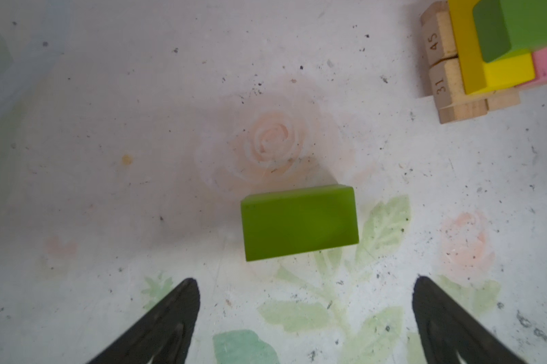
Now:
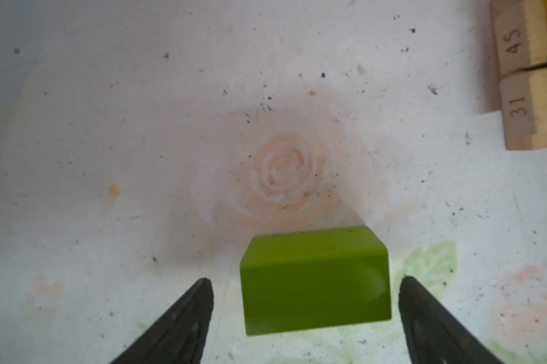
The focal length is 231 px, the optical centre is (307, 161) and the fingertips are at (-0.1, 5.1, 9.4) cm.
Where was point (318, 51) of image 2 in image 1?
[297, 50]
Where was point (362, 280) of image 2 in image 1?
[335, 212]
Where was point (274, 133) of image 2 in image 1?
[264, 112]
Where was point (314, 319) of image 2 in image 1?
[299, 246]
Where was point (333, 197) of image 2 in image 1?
[311, 162]
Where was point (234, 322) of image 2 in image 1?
[231, 271]
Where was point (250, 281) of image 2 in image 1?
[249, 216]
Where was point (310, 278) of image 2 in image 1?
[296, 212]
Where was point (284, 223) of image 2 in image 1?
[273, 184]
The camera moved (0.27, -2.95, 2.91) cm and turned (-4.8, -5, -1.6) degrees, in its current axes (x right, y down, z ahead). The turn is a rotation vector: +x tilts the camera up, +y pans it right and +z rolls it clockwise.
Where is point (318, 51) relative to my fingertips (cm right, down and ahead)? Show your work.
Same point in image 1: (297, 50)
Lens distortion: small
Without the rotation = (297, 50) rotated by (4.8, 5, 1.6) degrees = (321, 25)
Disparity in y = 25 - 51 = -26 px
Pixels from centre = 25 - 161 = -136 px
Depth = (focal length * move down - pixels from centre * move ahead) / disparity = (231 * (-2.95) - (-136) * 2.91) / (-26) = (-681.45 - (-395.76)) / (-26) = -285.69 / (-26) = 11.0 cm
Right of the camera ~ 0.5 cm
Down from the camera ~ -4.9 cm
Offset = (right, down, depth) - fingertips = (0.5, -4.9, 11.0) - (-0.1, 5.1, 9.4) = (0.6, -10.0, 1.6) cm
Would the fingertips close on that exact spot? no
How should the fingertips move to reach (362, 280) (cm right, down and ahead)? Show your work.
Same point in image 1: (335, 212)
Lens distortion: small
Without the rotation = (335, 212) rotated by (4.8, 5, 1.6) degrees = (354, 194)
Disparity in y = 194 - 280 = -86 px
Pixels from centre = 194 - 161 = 33 px
Depth = (focal length * move down - pixels from centre * move ahead) / disparity = (231 * (-2.95) - 33 * 2.91) / (-86) = (-681.45 - 96.03) / (-86) = -777.48 / (-86) = 9.0 cm
Right of the camera ~ 2.1 cm
Down from the camera ~ 4.4 cm
Offset = (right, down, depth) - fingertips = (2.1, 4.4, 9.0) - (-0.1, 5.1, 9.4) = (2.2, -0.7, -0.4) cm
Would the fingertips close on that exact spot? maybe
